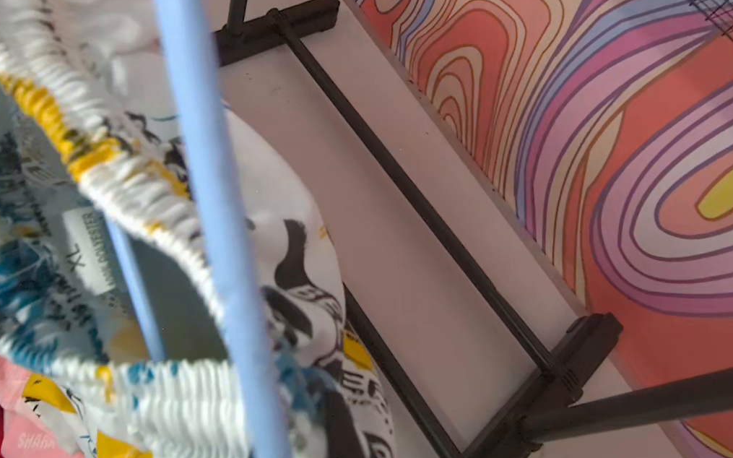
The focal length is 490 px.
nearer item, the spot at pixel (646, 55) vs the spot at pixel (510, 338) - The spot at pixel (646, 55)
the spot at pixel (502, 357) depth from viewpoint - 60.1 centimetres
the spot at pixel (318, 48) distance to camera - 71.0 centimetres
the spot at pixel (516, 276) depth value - 65.9 centimetres
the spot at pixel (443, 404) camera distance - 55.1 centimetres
